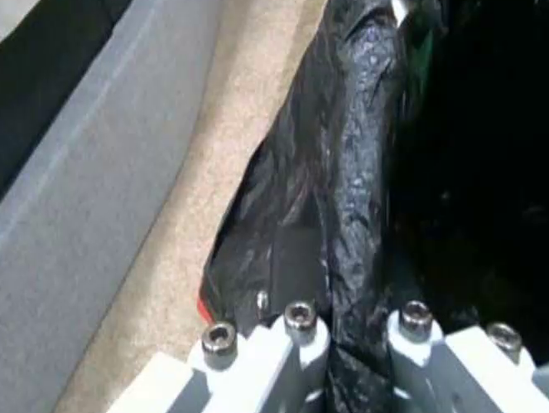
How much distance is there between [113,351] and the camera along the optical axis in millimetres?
509

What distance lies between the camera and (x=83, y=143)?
0.475m

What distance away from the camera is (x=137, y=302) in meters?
0.541

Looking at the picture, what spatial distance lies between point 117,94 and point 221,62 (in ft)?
1.050

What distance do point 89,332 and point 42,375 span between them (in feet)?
0.217

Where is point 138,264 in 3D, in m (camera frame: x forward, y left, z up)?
(0.575, 0.190, -0.061)

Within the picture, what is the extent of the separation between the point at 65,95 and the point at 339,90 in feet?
1.508

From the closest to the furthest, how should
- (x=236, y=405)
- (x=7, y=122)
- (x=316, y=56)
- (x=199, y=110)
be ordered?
(x=236, y=405) → (x=316, y=56) → (x=7, y=122) → (x=199, y=110)

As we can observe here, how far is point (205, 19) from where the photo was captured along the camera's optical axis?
780 millimetres

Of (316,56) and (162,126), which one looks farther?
(162,126)

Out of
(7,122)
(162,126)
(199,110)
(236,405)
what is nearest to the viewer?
(236,405)

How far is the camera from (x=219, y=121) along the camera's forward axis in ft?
2.327

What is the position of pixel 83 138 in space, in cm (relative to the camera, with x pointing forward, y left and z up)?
(47.5, 21.9, 5.8)

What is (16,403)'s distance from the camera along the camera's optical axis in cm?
43.2

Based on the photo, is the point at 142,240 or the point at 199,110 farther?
the point at 199,110

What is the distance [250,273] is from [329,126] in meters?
0.041

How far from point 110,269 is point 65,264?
7.2cm

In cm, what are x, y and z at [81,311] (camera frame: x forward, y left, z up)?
(49.9, 23.4, -9.6)

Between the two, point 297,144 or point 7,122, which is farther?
point 7,122

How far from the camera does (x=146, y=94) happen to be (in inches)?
22.57

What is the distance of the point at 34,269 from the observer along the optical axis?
16.98 inches

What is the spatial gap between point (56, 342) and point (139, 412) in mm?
468

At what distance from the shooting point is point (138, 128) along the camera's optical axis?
561 mm
